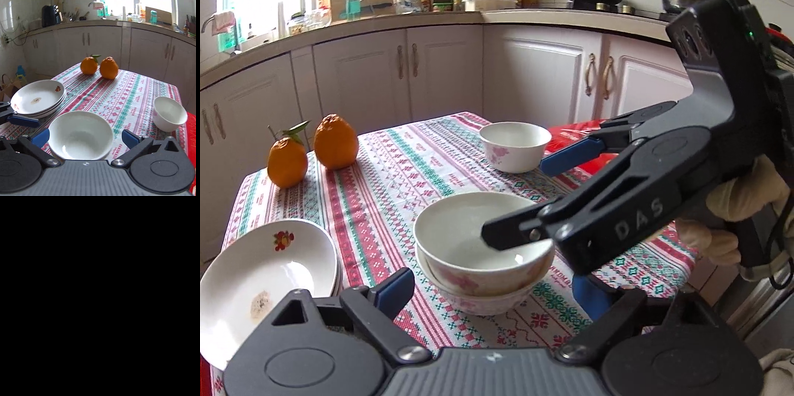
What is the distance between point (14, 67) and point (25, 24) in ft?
2.460

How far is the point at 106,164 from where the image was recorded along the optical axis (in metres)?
0.053

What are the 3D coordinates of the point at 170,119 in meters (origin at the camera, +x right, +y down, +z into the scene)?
(0.218, 0.059, 0.281)

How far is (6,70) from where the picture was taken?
4.226 ft

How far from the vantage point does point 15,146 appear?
6.7cm

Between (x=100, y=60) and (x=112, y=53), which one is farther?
(x=100, y=60)

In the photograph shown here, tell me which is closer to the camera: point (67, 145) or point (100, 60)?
point (67, 145)

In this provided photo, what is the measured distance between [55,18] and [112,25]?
77.1 centimetres

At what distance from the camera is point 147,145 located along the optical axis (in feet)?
0.251

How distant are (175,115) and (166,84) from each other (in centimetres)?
25.4

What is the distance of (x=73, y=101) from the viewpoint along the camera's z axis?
13.74 inches

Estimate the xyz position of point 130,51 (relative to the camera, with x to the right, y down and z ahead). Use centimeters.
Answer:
(31.1, -43.4, 97.1)

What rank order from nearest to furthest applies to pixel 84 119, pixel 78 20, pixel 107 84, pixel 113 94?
pixel 84 119 → pixel 113 94 → pixel 107 84 → pixel 78 20

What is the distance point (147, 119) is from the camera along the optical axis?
11.53 inches

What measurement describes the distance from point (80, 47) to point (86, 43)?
3.60 inches

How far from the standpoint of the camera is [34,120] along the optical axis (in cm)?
16.0

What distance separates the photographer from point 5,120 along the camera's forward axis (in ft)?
0.415

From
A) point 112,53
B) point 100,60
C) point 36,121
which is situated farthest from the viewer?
point 100,60

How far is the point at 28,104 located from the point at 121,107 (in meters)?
0.292

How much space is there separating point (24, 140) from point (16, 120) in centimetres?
9.6

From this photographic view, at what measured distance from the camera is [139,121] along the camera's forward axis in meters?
0.289

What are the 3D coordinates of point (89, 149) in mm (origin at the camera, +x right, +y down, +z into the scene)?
(-14, 87, 176)

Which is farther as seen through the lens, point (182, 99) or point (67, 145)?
point (182, 99)
